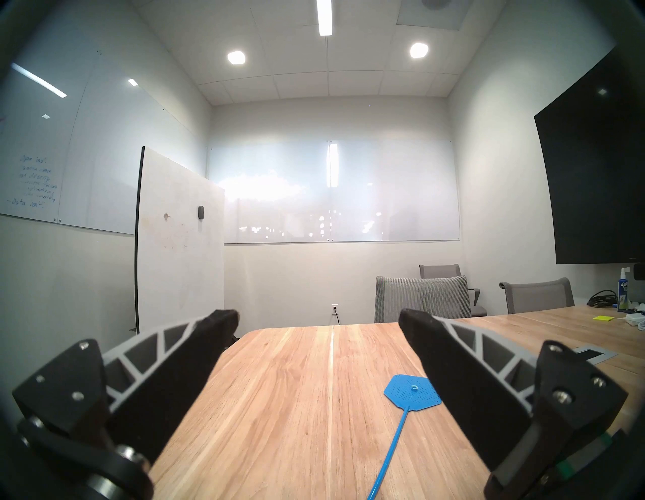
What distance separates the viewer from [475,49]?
2069mm

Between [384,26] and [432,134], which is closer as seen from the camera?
[384,26]

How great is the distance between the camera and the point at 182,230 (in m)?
2.027

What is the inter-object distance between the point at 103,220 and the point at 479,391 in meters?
2.279

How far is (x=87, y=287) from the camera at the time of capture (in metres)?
1.428

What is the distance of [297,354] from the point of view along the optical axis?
0.661m

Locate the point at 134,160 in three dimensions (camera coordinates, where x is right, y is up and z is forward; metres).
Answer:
(-1.600, 0.753, 1.878)

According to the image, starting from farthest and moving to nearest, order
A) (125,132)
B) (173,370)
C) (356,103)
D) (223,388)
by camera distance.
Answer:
(356,103) > (125,132) > (223,388) > (173,370)

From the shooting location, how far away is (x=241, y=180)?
3.001m

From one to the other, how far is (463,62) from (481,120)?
0.765 m

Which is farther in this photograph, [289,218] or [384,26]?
[289,218]

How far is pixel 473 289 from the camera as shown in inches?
93.13

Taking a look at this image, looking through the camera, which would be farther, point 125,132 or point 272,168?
point 272,168

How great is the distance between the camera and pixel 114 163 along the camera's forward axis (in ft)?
5.469

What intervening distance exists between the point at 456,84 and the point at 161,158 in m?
3.259

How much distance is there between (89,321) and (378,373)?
197.2cm

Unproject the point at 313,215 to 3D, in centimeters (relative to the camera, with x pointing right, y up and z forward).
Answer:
(-8.5, 39.9, 289.7)

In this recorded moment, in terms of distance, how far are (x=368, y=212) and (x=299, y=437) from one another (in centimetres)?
268.3

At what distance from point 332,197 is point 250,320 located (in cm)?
176.8

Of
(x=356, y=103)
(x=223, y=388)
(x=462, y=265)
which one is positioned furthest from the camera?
(x=356, y=103)

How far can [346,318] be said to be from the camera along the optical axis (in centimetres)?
279.3

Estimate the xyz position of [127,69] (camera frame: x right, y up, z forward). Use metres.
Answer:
(-1.659, 1.533, 1.651)

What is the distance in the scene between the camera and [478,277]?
7.993 feet
